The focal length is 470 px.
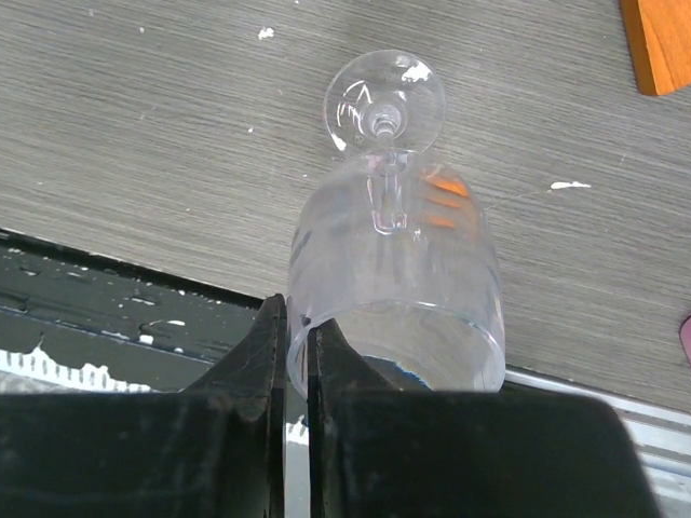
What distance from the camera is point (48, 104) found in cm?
31.5

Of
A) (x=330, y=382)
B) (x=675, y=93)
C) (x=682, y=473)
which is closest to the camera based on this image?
(x=330, y=382)

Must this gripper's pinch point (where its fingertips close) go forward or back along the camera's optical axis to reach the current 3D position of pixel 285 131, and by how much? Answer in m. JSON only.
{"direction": "forward", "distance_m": 0.176}

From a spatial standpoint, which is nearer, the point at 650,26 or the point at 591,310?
the point at 650,26

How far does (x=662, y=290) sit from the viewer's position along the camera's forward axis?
1.223 feet

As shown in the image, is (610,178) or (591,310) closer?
(610,178)

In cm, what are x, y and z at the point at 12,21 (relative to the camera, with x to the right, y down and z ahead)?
(-22.4, -16.0, 29.4)

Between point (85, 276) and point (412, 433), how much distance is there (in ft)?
1.310

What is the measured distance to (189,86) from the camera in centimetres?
31.2

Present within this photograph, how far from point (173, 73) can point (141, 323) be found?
203mm

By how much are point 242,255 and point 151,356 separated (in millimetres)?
127

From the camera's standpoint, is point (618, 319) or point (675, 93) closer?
point (675, 93)

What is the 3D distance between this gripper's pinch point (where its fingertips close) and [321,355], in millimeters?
52

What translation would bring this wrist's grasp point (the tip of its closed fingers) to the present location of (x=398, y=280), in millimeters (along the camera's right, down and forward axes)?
(29, -11, -19)

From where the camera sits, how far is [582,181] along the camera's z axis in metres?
0.340

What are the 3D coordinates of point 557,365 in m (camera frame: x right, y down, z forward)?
(0.175, 0.088, 0.399)

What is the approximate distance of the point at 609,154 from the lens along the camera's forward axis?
1.090 feet

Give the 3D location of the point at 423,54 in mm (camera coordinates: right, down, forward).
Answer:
(50, -133, 306)

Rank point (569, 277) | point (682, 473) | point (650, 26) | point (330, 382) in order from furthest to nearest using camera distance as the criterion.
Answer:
point (682, 473) → point (569, 277) → point (650, 26) → point (330, 382)

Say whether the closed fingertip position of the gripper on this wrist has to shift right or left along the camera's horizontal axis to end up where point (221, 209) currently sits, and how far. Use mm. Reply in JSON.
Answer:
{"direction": "left", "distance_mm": 79}

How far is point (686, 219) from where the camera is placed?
13.81 inches

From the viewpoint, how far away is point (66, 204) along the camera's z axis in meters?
0.344

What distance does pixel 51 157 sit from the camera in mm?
330

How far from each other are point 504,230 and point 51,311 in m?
0.375

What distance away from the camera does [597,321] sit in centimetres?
38.3

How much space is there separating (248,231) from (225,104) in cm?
9.4

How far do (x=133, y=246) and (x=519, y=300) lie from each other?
1.008 feet
